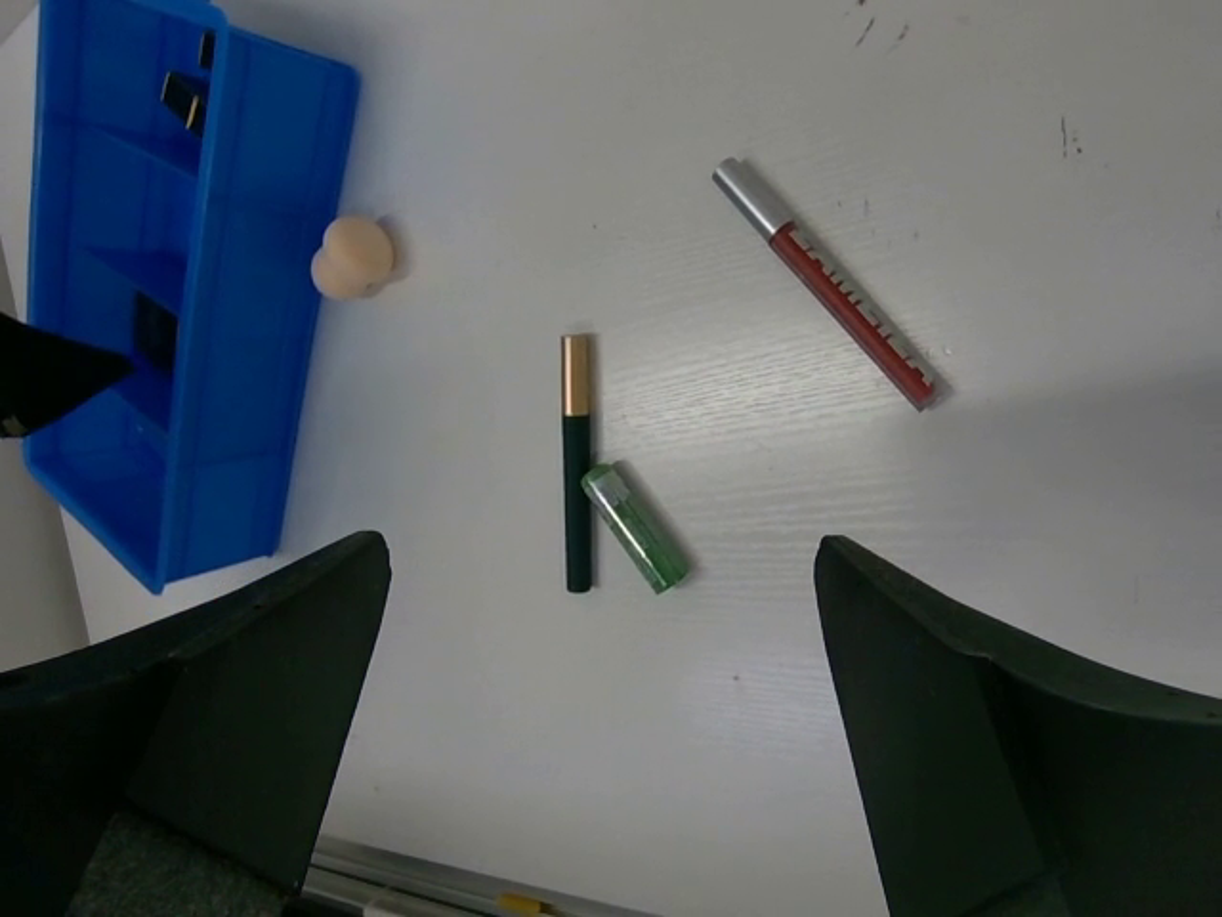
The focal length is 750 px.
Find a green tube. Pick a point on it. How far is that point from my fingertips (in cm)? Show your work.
Where the fingertips would meet: at (598, 549), depth ≈ 14.9 cm
Green tube: at (655, 553), depth ≈ 35.4 cm
Ahead = object depth - fingertip depth = 35.4 - 14.9 = 20.5 cm
Right of the fingertips ≈ 1.9 cm
Down from the fingertips ≈ 2.8 cm
Total distance = √(ahead² + right² + down²) = √(20.5² + 1.9² + 2.8²) = 20.8 cm
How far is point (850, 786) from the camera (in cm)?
33.2
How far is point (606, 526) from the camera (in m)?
0.38
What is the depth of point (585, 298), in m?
0.37
